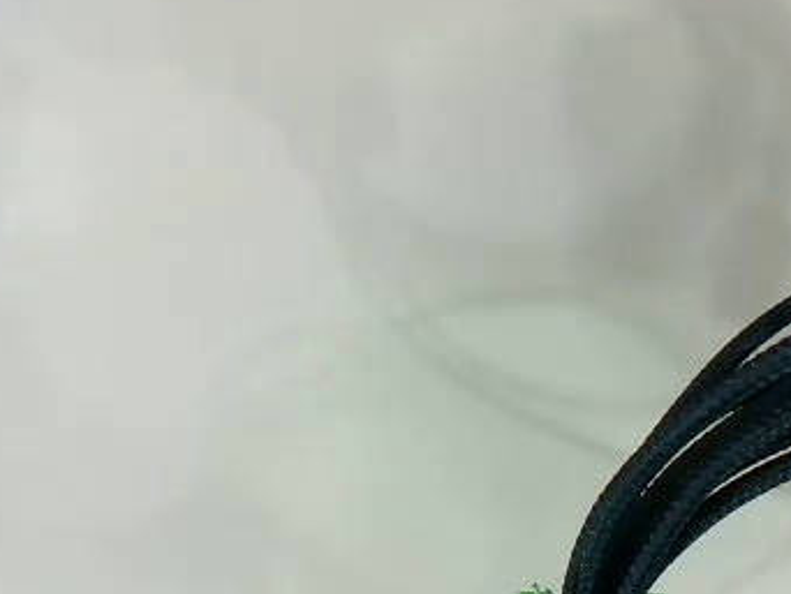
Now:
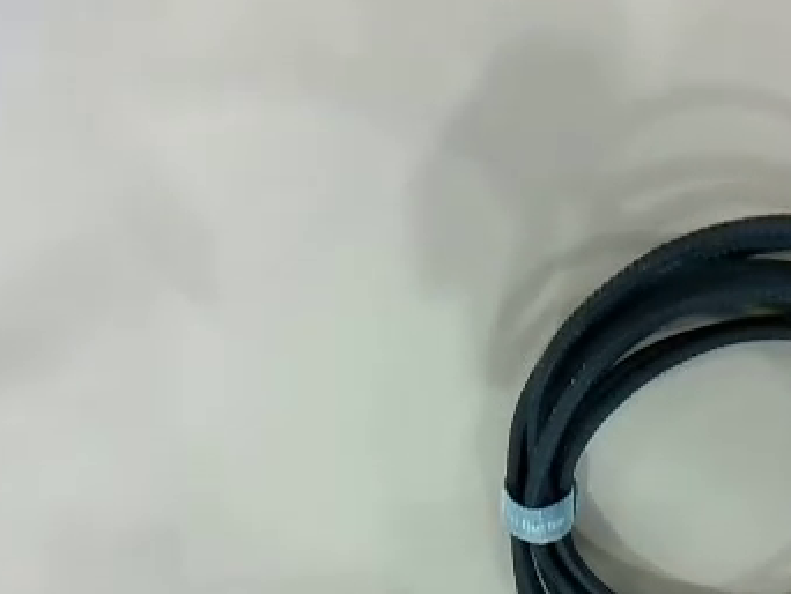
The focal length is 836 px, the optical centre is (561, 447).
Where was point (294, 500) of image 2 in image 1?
[110, 277]
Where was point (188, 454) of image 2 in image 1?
[28, 239]
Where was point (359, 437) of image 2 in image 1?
[162, 211]
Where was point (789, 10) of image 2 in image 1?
out of view
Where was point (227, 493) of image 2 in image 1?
[58, 274]
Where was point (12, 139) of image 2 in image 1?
out of view
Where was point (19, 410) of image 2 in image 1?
out of view
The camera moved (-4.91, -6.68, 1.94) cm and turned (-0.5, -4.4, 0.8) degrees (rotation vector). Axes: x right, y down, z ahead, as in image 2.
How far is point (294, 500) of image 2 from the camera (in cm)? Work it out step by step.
Same point in image 1: (110, 277)
Lens distortion: too large to triangulate
Depth ≈ 21.7 cm
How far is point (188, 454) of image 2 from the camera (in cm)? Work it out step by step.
Same point in image 1: (28, 239)
Lens distortion: too large to triangulate
Depth ≈ 21.1 cm
